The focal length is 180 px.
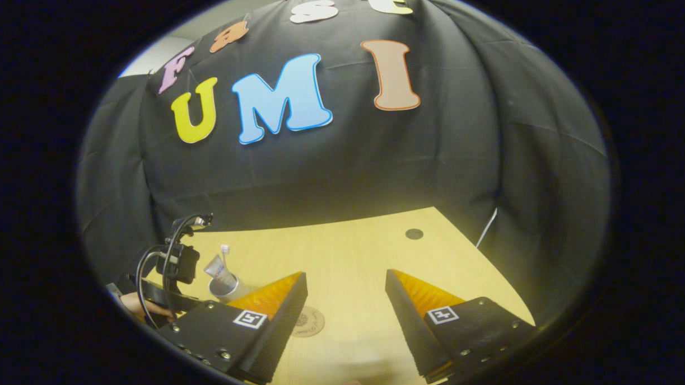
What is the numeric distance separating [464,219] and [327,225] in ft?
1.750

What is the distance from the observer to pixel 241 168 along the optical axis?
1.987 feet

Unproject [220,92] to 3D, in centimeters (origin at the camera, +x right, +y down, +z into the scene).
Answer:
(-49.2, -46.6, 49.5)

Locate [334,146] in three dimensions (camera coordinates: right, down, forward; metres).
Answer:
(-0.024, -0.163, 0.544)

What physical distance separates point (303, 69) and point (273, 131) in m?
0.266

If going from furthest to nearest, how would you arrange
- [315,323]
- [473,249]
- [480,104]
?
[480,104], [473,249], [315,323]

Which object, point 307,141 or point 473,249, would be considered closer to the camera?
point 473,249

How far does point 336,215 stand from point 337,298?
367 mm

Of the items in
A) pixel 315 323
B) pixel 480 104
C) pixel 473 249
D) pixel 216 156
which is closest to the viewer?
pixel 315 323

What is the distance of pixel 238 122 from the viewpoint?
1.793 ft

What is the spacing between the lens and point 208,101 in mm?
504

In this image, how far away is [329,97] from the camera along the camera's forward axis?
0.484 m

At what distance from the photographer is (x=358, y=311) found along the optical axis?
26.7 centimetres

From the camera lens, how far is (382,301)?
0.283m

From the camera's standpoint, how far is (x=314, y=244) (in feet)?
1.676

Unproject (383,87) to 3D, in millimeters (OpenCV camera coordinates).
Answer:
(125, -372, 459)

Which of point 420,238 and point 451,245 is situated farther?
point 420,238

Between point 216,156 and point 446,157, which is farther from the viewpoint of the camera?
point 216,156

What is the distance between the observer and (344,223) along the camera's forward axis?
2.028ft

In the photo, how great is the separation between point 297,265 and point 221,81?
2.740 feet

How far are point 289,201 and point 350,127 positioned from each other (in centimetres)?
35.8

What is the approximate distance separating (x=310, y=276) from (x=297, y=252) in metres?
0.119

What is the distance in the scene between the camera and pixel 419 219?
568mm
